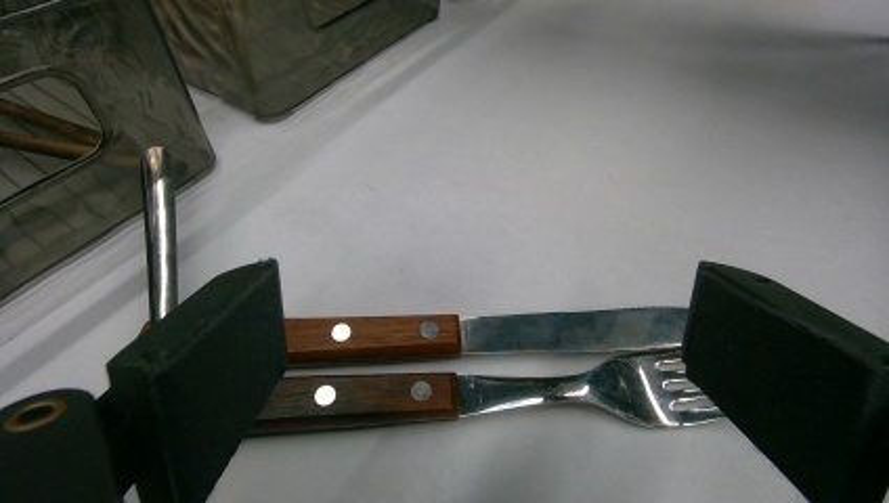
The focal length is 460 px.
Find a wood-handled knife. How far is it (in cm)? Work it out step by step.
Location: (472, 336)
Edge pixels: (486, 316), (487, 354)
Size in pixels = √((487 − 486)² + (354 − 316)²) = 38 px
Actual size ≈ 1.3 cm
Depth = focal length × actual size ÷ size in pixels = 460 × 1.3 ÷ 38 = 15.7 cm
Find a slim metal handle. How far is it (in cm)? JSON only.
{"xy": [158, 225], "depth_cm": 14.8}
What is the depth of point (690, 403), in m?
0.137
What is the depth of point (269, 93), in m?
0.209
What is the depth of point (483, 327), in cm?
14.8
